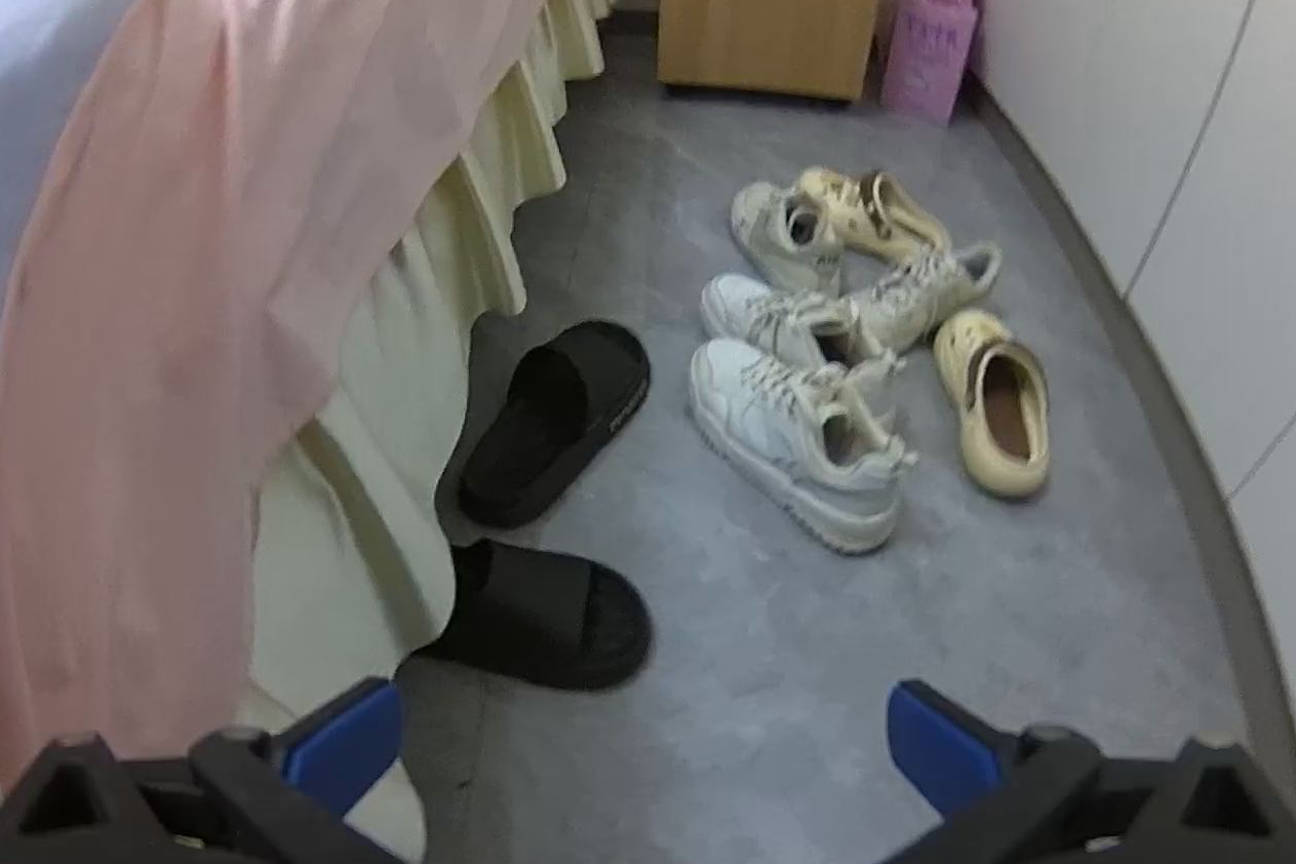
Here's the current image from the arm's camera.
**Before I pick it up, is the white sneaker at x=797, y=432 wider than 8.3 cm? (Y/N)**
Y

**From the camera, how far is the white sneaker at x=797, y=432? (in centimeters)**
70.3 cm

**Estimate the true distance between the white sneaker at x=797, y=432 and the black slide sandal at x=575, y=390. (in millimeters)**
231 mm

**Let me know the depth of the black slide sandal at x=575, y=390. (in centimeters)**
77.1 cm

